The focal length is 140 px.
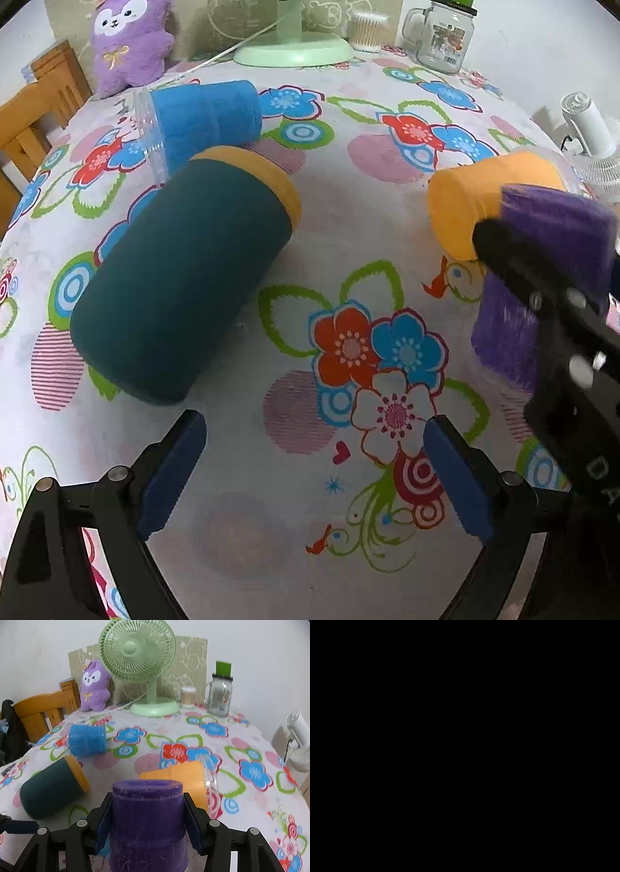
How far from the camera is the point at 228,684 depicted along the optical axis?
0.37 meters

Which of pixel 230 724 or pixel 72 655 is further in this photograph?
pixel 72 655

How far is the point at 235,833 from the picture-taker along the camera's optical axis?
64 mm

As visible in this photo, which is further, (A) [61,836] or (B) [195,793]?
(B) [195,793]

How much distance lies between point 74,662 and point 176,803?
27.91 inches

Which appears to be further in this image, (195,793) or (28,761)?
(28,761)

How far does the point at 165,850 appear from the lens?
0.07m

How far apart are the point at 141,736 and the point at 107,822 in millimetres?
263

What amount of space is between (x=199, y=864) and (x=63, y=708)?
2.653ft

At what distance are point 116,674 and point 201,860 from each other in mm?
452

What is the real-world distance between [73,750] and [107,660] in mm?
269

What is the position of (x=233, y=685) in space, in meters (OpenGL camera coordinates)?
(0.331, 0.263, -0.496)

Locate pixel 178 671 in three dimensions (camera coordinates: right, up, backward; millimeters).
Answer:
(95, 297, -502)

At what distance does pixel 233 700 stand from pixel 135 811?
0.62 m

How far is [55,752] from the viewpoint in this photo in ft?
0.96

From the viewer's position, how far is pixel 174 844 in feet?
0.25

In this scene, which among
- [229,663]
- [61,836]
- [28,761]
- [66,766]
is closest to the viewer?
[61,836]

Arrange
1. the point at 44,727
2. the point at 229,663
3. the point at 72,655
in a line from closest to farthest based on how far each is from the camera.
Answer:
the point at 229,663 < the point at 72,655 < the point at 44,727

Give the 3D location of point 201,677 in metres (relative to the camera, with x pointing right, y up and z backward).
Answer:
(0.190, 0.279, -0.502)

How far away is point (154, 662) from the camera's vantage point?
31.2cm

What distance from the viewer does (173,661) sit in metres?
0.48

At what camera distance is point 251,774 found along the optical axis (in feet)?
0.71

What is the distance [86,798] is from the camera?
184 millimetres
